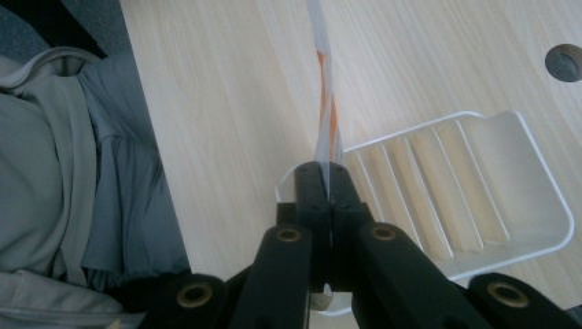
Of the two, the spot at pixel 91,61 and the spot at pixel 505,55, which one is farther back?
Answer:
The spot at pixel 91,61, it's more distant.
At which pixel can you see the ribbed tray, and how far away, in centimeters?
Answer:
522,199, 27.8 cm
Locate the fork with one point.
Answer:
This image doesn't seem to have a fork in it.
